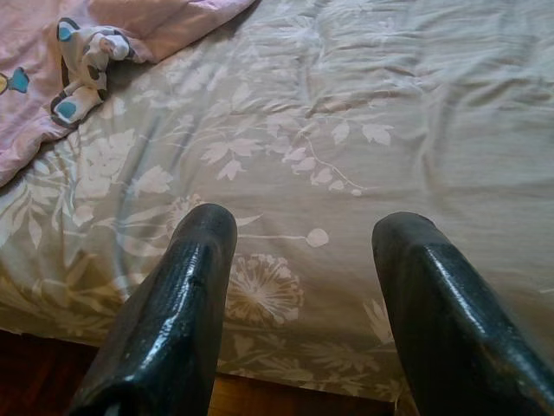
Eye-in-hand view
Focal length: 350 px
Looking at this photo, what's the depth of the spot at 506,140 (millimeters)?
358
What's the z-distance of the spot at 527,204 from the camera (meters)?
0.315
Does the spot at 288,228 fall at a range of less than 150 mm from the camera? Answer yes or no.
no
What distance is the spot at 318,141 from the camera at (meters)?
0.405
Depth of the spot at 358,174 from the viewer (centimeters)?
36.8
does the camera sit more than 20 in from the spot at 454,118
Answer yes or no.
no
